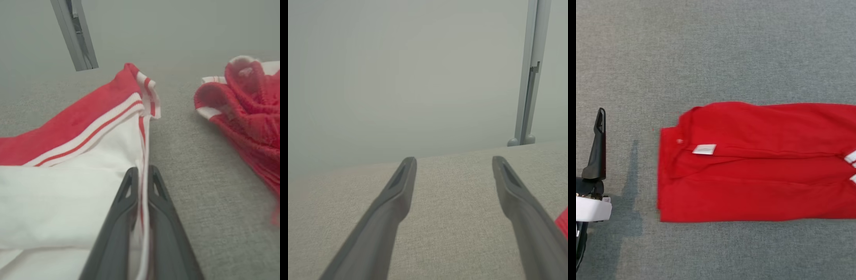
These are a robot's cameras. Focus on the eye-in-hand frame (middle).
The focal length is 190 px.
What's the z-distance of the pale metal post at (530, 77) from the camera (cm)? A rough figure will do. 60 cm
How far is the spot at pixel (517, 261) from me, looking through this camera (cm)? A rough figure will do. 16 cm
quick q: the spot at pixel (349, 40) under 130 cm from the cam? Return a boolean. true
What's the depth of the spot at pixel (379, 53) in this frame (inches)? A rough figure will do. 21 in
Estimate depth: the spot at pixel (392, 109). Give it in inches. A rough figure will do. 24 in
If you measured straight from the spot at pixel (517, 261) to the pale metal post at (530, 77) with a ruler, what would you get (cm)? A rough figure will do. 60 cm
